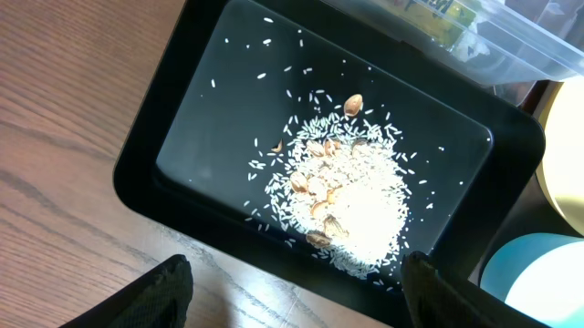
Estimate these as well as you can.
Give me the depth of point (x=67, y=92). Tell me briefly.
Point (x=67, y=92) sits 23.8 centimeters from the camera.

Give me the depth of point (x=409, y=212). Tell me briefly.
Point (x=409, y=212) sits 25.8 centimeters from the camera.

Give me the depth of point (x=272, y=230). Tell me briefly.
Point (x=272, y=230) sits 25.7 centimeters from the camera.

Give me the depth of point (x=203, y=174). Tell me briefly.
Point (x=203, y=174) sits 24.9 centimeters from the camera.

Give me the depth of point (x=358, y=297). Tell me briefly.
Point (x=358, y=297) sits 24.4 centimeters from the camera.

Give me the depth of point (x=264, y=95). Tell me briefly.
Point (x=264, y=95) sits 24.0 centimeters from the camera.

